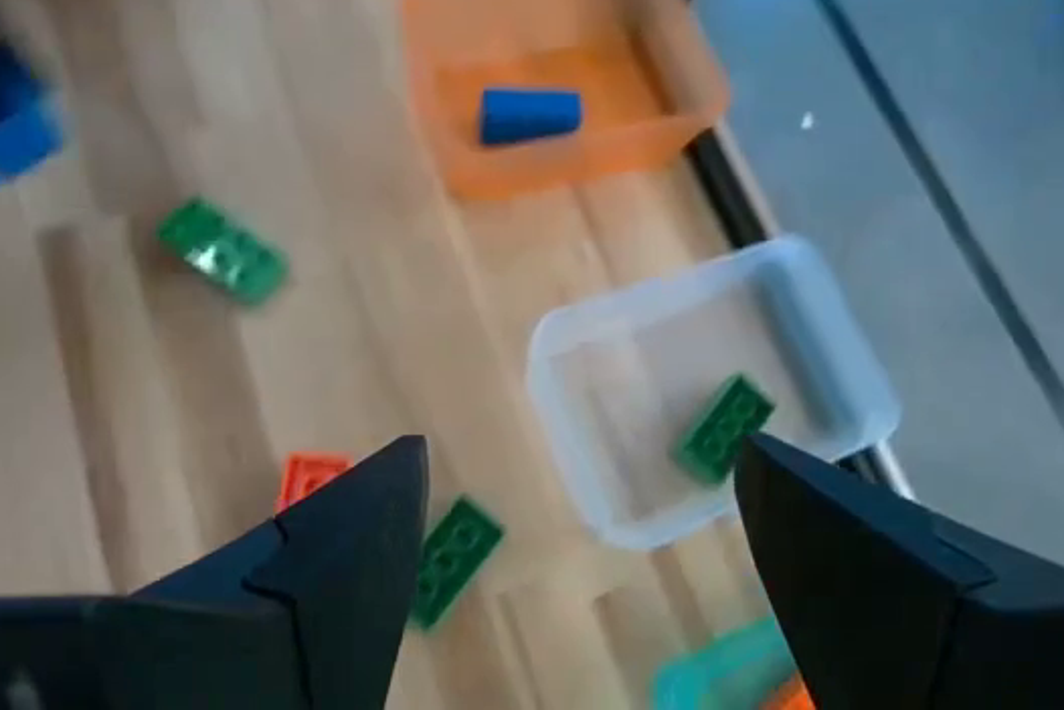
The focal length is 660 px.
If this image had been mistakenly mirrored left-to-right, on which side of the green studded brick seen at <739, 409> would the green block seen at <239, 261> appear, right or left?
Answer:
right
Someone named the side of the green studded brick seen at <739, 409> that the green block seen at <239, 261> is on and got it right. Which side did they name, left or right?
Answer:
left
